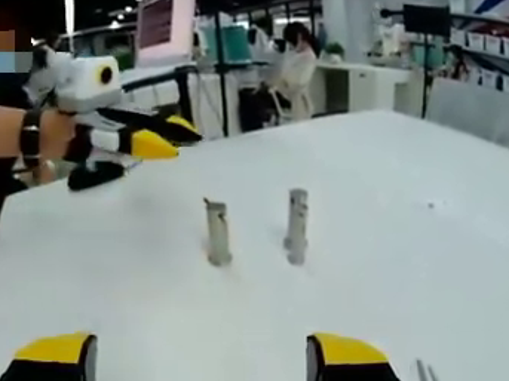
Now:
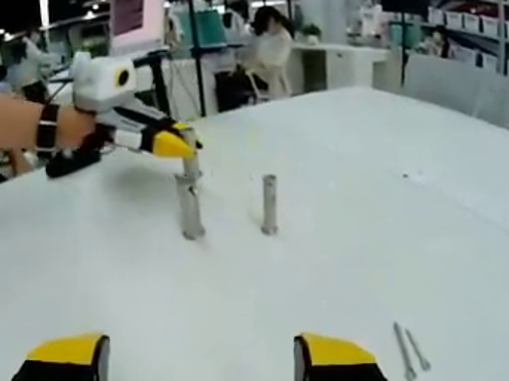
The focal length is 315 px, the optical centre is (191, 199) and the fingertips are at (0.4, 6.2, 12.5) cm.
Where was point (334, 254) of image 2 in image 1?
[358, 285]
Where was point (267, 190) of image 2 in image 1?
[294, 206]
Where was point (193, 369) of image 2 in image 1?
out of view
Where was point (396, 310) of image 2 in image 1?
[416, 342]
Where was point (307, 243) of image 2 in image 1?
[332, 273]
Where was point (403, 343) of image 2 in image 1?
[425, 378]
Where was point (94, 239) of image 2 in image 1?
[114, 253]
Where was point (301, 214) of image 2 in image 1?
[327, 242]
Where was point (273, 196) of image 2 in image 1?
[301, 210]
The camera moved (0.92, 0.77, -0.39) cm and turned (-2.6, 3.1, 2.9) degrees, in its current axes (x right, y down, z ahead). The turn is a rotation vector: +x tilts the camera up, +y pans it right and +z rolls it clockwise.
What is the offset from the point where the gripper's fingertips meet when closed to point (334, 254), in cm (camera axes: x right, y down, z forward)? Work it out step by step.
In image 1: (358, 285)
Lens distortion: too large to triangulate
Depth by eye ~ 27.7 cm
Right of the camera ~ 13.8 cm
Down from the camera ~ 5.2 cm
Offset = (right, down, depth) - fingertips = (13.8, 5.2, 27.7) - (0.4, 6.2, 12.5) = (13.4, -1.0, 15.2) cm
Would the fingertips close on that exact spot? no
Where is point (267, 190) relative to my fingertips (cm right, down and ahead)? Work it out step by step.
In image 1: (294, 206)
Lens distortion: small
Corrected for the turn = (294, 206) rotated by (2.6, -3.1, -2.9) degrees = (275, 187)
Parallax in x = 275 - 267 = 8 px, too small to triangulate
Depth by eye ~ 29.6 cm
Right of the camera ~ 7.3 cm
Down from the camera ~ -0.9 cm
Offset = (right, down, depth) - fingertips = (7.3, -0.9, 29.6) - (0.4, 6.2, 12.5) = (6.9, -7.1, 17.1) cm
Would the fingertips close on that exact spot? no
